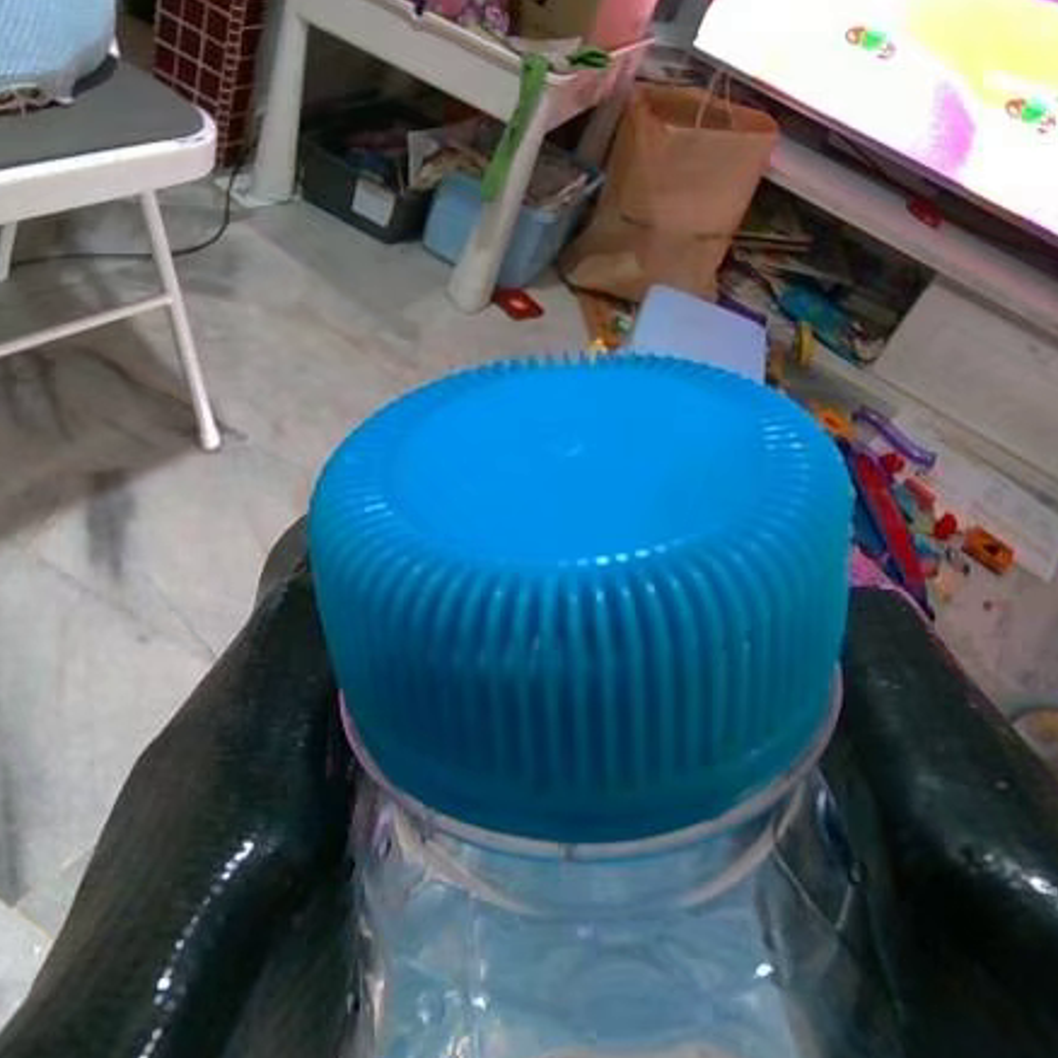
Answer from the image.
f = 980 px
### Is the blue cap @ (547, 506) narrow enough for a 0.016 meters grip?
nope

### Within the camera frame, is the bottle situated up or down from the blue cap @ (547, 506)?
down

